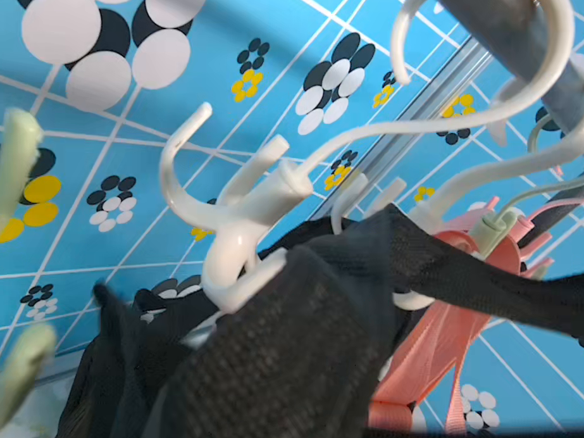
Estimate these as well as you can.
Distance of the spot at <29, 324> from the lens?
48.7 centimetres

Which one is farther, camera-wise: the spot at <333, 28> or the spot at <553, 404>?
the spot at <553, 404>

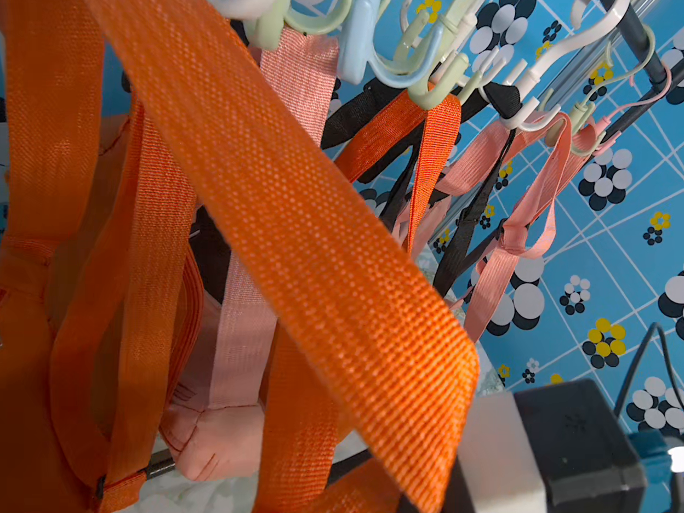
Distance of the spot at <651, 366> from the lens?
58.9 centimetres

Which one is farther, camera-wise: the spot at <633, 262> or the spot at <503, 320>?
the spot at <503, 320>

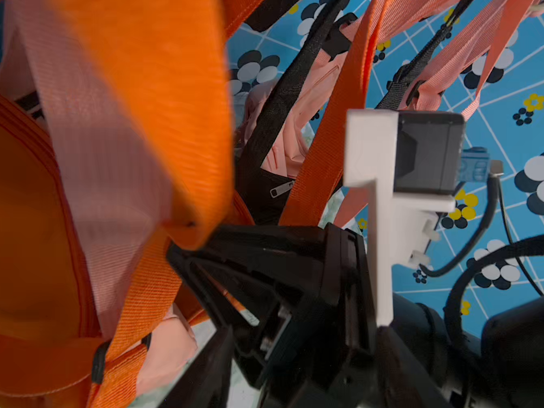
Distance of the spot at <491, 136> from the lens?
53.7 centimetres

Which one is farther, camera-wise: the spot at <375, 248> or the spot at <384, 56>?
the spot at <384, 56>

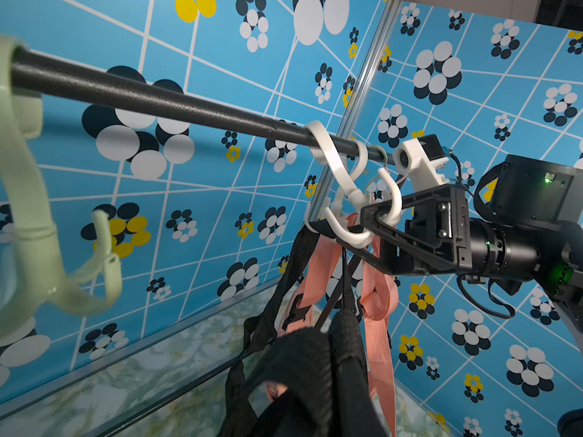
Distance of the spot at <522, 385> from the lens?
59.0 centimetres

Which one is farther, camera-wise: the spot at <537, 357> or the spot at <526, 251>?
the spot at <537, 357>

